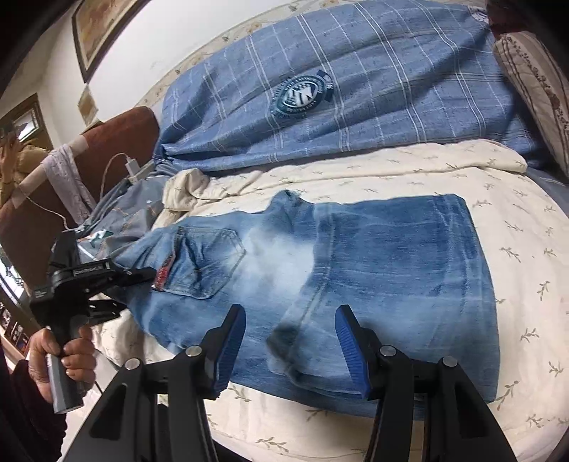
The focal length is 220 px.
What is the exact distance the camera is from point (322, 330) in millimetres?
158

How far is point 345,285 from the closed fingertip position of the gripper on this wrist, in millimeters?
64

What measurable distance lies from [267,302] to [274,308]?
0.010 meters

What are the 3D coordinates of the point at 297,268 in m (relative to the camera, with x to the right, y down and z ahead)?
(0.009, 0.018, 0.214)

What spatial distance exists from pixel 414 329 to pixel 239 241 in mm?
208

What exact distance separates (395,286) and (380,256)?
29mm

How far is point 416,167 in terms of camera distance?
28.5 cm

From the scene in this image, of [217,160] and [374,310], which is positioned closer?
[374,310]

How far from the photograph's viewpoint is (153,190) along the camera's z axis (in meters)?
0.551

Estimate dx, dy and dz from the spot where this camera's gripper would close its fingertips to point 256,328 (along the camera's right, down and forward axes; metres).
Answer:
(-0.028, 0.031, 0.049)

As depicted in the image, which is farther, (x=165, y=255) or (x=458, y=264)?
(x=165, y=255)

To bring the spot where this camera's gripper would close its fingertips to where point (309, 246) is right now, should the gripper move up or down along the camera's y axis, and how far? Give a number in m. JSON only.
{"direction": "up", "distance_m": 0.041}

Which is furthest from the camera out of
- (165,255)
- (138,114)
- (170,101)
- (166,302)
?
(138,114)

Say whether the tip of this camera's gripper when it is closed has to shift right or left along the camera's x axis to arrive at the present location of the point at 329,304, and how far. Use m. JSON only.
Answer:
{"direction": "right", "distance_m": 0.032}

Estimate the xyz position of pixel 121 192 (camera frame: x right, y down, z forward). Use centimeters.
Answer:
(-55.9, -19.4, 55.4)

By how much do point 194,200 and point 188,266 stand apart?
0.318m

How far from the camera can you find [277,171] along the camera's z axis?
464 millimetres

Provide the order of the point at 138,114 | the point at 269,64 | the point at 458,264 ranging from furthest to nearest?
the point at 138,114
the point at 269,64
the point at 458,264

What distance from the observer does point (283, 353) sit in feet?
0.498

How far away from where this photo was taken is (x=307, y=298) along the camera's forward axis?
184mm

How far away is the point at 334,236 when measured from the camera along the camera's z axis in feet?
0.644

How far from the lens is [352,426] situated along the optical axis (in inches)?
4.27

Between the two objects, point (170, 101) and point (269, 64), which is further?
point (170, 101)

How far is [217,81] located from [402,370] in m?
0.709

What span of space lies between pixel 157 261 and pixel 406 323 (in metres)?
0.293

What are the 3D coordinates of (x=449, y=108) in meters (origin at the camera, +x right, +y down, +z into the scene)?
(0.324, -0.287, 0.279)

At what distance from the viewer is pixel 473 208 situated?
17.7cm
